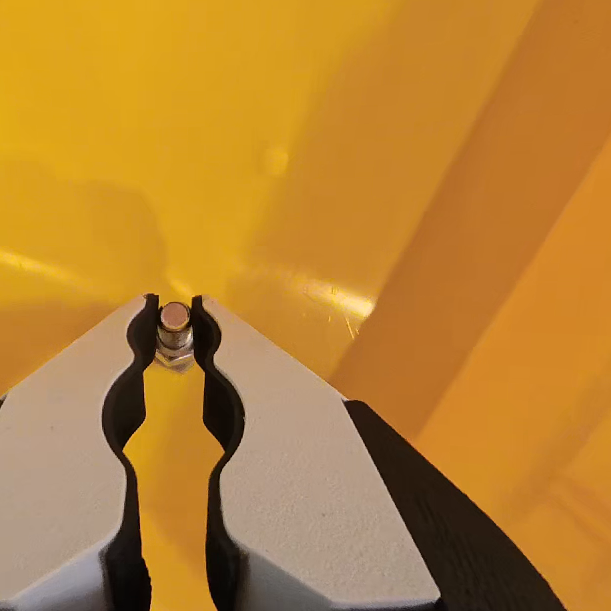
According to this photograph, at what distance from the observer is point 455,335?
0.202m

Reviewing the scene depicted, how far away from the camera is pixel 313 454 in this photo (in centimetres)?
8.6

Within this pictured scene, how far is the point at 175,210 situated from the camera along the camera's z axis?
0.552ft

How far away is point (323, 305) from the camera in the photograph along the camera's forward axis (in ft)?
0.620

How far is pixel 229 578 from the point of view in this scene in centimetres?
7.0

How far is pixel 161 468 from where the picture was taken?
0.626 ft

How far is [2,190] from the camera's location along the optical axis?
0.499 feet

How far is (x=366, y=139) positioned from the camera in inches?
6.99
